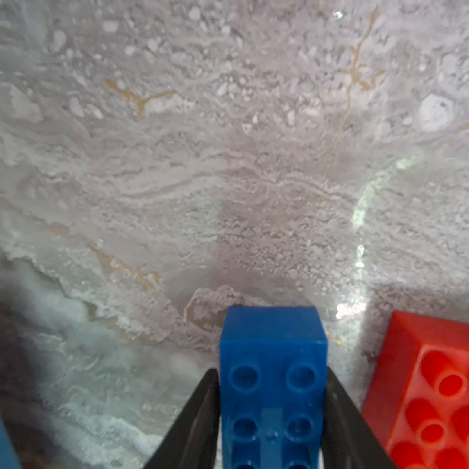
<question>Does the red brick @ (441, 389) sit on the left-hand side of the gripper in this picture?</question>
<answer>No.</answer>
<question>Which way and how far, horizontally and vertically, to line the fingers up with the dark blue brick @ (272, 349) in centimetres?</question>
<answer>right: 0.1 and up: 2.5</answer>
